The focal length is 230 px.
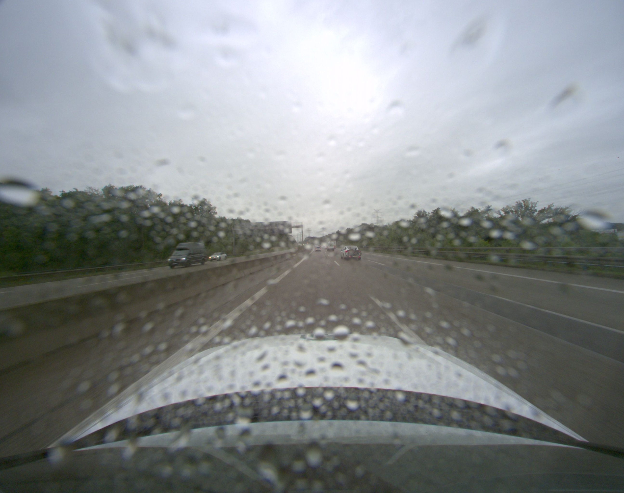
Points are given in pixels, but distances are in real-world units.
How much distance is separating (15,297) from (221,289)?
1033 centimetres

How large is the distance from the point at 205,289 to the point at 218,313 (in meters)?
3.35

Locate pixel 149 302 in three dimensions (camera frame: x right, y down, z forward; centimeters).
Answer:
(-419, 143, 586)

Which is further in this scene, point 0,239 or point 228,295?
point 0,239

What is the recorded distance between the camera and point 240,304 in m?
6.34

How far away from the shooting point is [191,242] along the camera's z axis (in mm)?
77610

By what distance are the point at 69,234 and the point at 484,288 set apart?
110 m

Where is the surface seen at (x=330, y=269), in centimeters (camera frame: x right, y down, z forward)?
(93, 161, 1579)

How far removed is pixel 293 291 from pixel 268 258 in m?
12.1

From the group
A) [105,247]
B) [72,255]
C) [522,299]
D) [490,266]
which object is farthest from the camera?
[72,255]

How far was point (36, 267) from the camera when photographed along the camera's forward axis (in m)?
77.4

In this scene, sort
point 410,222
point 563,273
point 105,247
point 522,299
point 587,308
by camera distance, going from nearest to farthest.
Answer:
point 587,308 < point 522,299 < point 563,273 < point 410,222 < point 105,247

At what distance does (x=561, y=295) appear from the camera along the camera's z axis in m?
6.65

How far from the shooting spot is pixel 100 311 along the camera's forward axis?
15.1ft

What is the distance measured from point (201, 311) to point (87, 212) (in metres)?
106

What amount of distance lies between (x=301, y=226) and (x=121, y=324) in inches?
2368

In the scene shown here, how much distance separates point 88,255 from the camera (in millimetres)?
69878

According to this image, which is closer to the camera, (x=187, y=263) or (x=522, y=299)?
(x=522, y=299)

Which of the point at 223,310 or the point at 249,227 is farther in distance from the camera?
the point at 249,227

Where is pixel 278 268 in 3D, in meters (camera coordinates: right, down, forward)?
(-2.84, 1.73, 17.37)

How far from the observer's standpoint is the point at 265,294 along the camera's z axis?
772 cm

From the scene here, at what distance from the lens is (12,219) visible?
246 ft

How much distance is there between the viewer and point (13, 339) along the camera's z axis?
3279 mm
